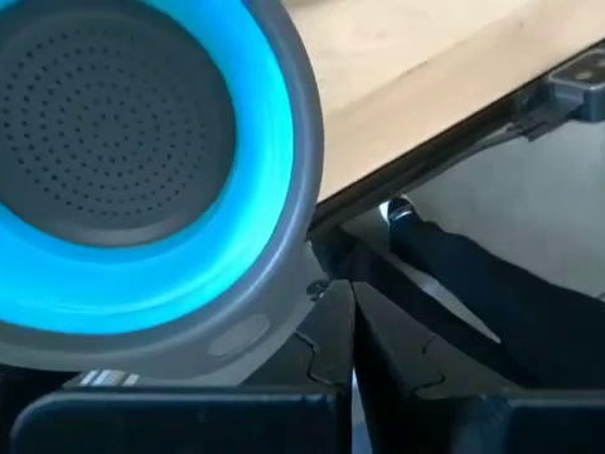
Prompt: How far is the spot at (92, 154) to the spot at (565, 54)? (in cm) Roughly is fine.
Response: around 34 cm

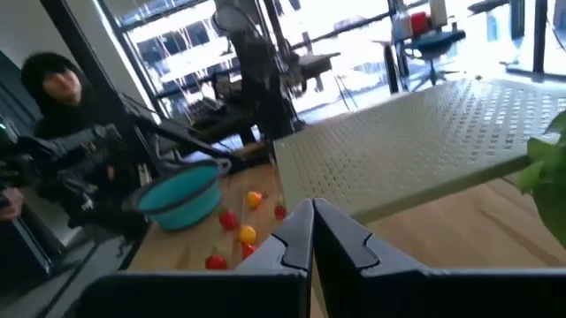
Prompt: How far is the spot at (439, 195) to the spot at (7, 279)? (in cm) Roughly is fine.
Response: around 336 cm

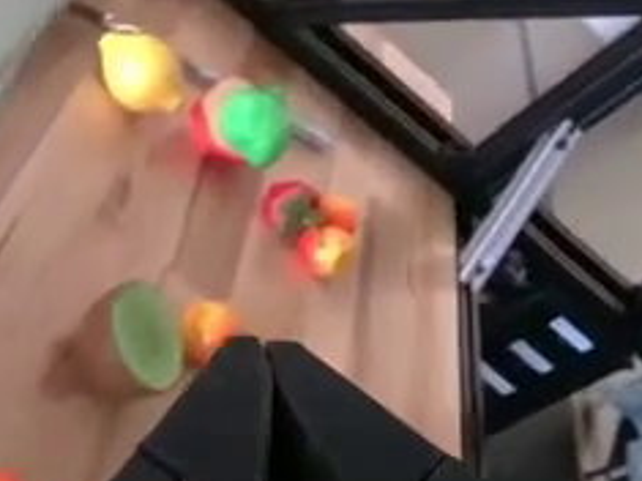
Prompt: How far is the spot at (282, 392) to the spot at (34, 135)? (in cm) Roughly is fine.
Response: around 40 cm

